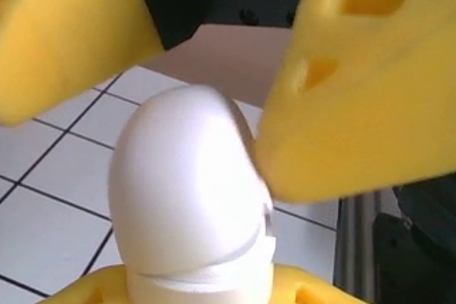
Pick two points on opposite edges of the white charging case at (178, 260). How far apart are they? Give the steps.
Real size ≈ 2.0 cm
Edge pixels: (126, 270), (274, 243)
Apparent size = √((274 − 126)² + (270 − 243)²) = 150 px
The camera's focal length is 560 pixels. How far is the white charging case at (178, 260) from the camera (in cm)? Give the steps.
Depth = focal length × real size / apparent size = 560 × 2.0 / 150 = 7.5 cm
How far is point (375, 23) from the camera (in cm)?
7.6
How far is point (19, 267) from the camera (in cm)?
43.7
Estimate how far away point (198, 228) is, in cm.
6.8
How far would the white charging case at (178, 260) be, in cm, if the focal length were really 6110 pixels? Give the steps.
Depth = focal length × real size / apparent size = 6110 × 2.0 / 150 = 81.5 cm
